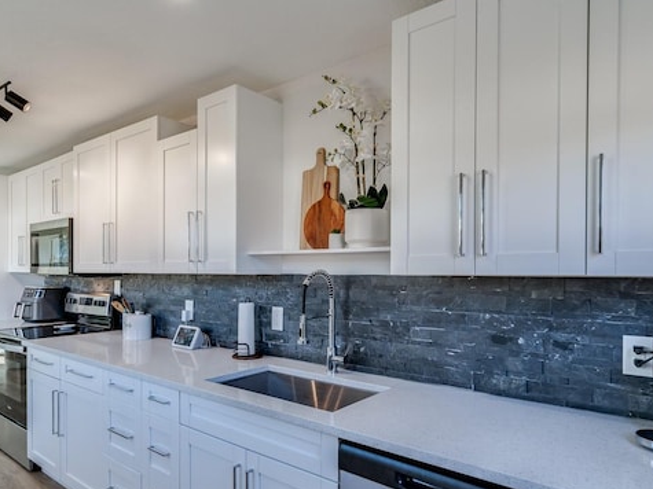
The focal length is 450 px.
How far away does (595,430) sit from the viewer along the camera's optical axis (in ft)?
4.38

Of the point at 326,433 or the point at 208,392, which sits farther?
the point at 208,392

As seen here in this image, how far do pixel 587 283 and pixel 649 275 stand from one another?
13.6 inches

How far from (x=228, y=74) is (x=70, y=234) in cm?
196

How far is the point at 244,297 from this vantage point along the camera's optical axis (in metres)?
2.66

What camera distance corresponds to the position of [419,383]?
188 cm

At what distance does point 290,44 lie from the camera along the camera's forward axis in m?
2.12

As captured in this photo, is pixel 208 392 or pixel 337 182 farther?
pixel 337 182

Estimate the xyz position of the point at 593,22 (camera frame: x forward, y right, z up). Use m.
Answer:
(1.29, 0.74, 0.62)

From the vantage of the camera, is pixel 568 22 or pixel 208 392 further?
pixel 208 392

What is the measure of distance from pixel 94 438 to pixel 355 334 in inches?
62.4

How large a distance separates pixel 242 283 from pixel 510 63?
182 centimetres

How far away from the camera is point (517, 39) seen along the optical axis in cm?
143

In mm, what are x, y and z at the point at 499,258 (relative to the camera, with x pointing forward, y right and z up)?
(1430, 547, -47)

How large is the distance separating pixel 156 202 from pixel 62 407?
1358 mm

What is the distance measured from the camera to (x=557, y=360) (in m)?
1.56

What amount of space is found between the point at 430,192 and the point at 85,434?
232 cm

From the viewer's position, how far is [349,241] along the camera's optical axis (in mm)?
1992

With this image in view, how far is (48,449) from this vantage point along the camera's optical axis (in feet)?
9.21

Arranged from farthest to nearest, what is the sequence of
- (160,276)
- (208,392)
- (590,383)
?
(160,276) > (208,392) > (590,383)

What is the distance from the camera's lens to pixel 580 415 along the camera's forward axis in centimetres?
146

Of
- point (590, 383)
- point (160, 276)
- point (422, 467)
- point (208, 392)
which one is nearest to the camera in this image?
point (422, 467)

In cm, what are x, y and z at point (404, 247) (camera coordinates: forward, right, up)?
(165, 28, -1)
